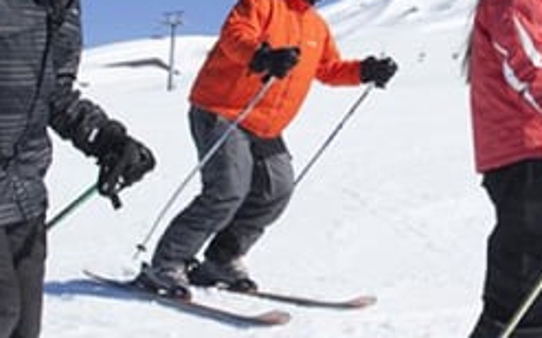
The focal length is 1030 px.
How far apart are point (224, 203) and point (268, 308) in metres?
0.67

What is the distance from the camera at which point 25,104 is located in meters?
3.02

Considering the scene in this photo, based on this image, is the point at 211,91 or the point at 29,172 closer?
the point at 29,172

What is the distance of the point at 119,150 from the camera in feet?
10.9

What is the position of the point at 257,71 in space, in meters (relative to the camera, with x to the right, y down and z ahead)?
(-0.06, -0.53, 5.67)

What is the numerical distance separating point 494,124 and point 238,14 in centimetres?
301

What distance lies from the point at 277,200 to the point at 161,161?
8.45m

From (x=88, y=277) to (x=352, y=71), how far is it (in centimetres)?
220

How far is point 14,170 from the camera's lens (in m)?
3.06

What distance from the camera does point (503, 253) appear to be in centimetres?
315

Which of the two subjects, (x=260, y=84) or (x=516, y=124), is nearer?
(x=516, y=124)

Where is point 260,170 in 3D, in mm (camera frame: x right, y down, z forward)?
(-62, 8, 6413)

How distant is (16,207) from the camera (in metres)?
3.04

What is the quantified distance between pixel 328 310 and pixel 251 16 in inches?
68.5

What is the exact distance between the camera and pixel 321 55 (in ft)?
21.0

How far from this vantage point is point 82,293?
641cm

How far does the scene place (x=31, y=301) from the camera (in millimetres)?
3145

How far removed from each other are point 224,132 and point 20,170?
118 inches

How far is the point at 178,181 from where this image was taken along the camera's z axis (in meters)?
12.7

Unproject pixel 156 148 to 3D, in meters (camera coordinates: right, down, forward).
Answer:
(-1.71, -0.31, 16.14)
